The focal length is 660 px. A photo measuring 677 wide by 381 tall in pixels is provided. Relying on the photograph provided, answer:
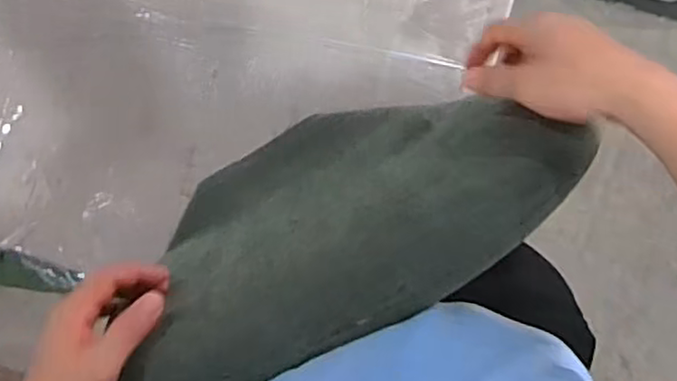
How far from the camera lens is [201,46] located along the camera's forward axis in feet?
2.216

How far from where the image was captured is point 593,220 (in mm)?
1424

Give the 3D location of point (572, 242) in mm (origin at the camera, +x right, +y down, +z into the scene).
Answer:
(491, 105, 1397)

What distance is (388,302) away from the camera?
0.473 m

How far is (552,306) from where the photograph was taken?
0.689 meters

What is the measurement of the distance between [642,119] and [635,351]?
3.732 feet

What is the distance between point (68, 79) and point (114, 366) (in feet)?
1.058

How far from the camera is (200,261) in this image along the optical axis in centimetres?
59.2

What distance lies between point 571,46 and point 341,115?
0.264m

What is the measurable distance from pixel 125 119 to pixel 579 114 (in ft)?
1.458

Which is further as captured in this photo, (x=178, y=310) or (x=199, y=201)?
(x=199, y=201)

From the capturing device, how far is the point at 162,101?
0.674 metres

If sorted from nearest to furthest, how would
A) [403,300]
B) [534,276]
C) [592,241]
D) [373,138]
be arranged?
[403,300] < [373,138] < [534,276] < [592,241]

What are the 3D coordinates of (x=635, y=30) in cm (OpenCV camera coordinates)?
(62.1, -33.7, 135.9)

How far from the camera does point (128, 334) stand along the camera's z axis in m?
0.500

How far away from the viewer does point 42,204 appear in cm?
68.1

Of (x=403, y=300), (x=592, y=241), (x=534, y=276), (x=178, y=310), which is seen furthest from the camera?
(x=592, y=241)

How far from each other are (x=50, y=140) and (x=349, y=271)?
38.0 cm

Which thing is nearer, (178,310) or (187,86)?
(178,310)

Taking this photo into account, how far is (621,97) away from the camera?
0.440m

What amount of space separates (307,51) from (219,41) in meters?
0.093

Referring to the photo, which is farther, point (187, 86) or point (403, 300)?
point (187, 86)

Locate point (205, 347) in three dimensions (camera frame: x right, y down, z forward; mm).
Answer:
(-98, 114, 488)
